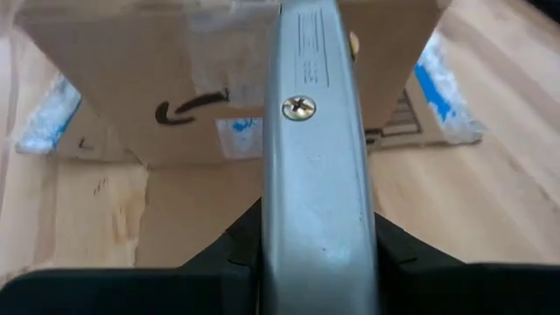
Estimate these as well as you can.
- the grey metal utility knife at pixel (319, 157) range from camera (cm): 7.0
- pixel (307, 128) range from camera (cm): 7.4
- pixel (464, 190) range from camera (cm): 24.6
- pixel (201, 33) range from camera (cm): 14.6
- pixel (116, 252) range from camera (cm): 22.0
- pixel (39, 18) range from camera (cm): 13.5
